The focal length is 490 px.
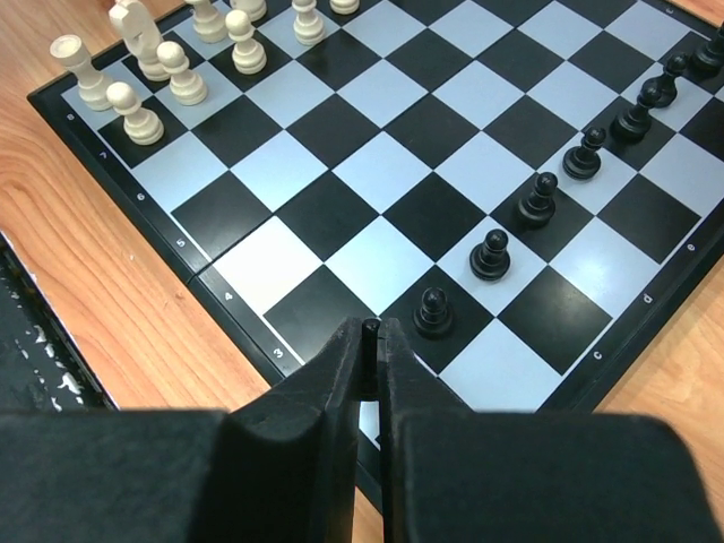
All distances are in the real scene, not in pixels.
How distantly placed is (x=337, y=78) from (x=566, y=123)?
110 millimetres

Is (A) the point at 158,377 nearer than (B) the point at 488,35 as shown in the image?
Yes

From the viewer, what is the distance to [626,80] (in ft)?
0.739

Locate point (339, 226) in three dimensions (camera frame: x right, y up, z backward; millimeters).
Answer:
(-9, 19, -203)

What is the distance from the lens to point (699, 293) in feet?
0.646

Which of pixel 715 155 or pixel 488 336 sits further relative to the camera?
pixel 715 155

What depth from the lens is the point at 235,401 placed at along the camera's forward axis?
0.193 metres

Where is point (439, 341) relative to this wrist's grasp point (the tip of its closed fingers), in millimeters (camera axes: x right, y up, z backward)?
(26, -7, -31)

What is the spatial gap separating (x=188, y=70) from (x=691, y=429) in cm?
26.0

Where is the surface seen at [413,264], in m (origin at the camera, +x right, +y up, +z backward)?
(0.021, 0.003, -0.194)

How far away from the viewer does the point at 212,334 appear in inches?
8.11

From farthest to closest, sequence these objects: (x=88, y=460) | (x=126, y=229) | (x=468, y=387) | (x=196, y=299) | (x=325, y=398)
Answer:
(x=126, y=229) > (x=196, y=299) > (x=468, y=387) > (x=325, y=398) > (x=88, y=460)

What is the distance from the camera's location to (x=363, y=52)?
9.59 inches

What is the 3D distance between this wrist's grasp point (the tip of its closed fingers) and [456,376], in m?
0.044

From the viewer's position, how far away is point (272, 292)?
0.636 feet

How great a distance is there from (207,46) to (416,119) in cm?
11.7

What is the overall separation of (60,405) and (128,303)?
0.152 feet

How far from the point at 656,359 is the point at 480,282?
7.8cm

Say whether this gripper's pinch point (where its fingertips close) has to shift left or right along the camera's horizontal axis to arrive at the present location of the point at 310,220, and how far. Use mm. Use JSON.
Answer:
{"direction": "left", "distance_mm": 25}

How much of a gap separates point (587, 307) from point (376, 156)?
0.356 feet

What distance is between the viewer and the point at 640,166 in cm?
20.5

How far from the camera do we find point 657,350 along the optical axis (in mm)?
189

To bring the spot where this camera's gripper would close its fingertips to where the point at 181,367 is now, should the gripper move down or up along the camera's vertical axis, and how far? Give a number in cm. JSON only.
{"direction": "down", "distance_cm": 2.0}

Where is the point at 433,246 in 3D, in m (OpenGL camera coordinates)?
(0.029, 0.010, -0.196)

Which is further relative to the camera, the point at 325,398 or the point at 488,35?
the point at 488,35

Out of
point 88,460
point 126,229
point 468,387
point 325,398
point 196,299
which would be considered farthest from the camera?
point 126,229

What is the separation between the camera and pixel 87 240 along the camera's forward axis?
23.0cm
